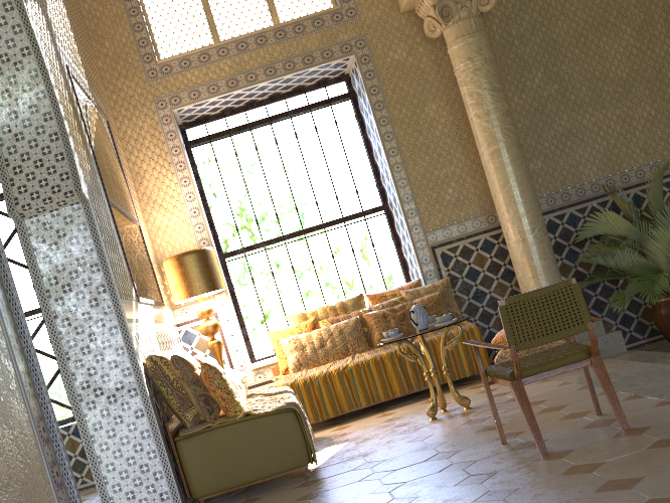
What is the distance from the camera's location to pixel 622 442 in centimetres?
643

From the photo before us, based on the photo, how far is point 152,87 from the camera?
13.2 m

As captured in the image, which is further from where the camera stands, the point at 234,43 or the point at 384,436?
the point at 234,43

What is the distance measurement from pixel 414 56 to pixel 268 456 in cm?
731

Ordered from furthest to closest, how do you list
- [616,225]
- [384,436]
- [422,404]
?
1. [616,225]
2. [422,404]
3. [384,436]

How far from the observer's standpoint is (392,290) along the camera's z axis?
13117mm

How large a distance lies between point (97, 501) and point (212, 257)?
3.60m

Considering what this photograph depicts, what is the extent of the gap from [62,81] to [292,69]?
4.98 meters

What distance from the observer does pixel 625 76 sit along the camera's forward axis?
13781mm

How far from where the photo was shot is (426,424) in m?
9.68

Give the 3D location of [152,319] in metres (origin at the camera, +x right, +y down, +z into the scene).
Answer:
(-2.12, 0.79, 10.23)

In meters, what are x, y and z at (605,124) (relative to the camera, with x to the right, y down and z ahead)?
(3.95, -1.84, 13.70)

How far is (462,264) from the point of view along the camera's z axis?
43.8ft

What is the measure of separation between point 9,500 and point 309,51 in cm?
1069

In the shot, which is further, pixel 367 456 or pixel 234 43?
pixel 234 43

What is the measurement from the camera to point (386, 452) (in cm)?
866

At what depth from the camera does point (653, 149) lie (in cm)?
1372

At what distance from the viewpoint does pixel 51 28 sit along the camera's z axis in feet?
30.8

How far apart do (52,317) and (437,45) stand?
785 cm

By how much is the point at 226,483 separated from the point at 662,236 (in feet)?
21.4

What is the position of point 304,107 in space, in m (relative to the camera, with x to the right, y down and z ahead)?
(-0.50, -2.26, 14.34)

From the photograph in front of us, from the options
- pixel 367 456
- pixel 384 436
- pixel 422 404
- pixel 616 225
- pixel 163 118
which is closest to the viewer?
pixel 367 456
